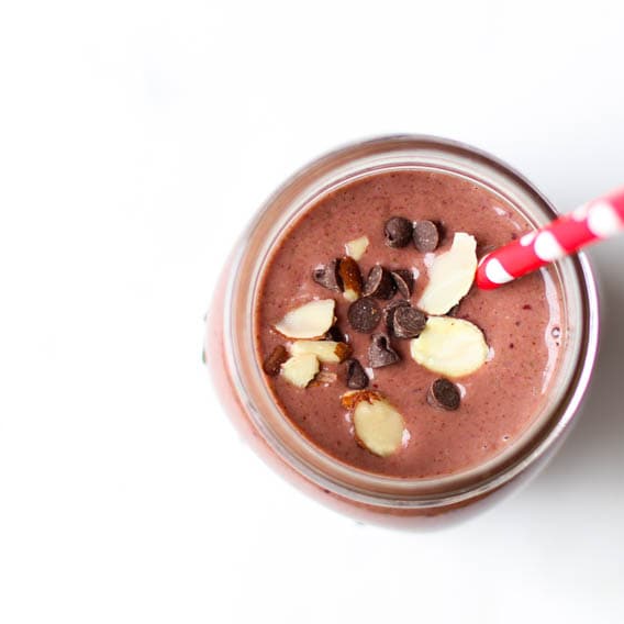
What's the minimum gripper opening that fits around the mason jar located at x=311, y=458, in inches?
3.0 in

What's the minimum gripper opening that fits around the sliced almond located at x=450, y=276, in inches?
0.4 in

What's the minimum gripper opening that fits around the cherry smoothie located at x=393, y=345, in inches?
2.4 in

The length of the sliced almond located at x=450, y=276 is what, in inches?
That's around 0.7 in.

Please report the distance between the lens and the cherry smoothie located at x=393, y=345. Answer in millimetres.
Roughly 296 mm from the viewpoint.

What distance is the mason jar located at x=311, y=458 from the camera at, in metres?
The depth is 0.287 m.

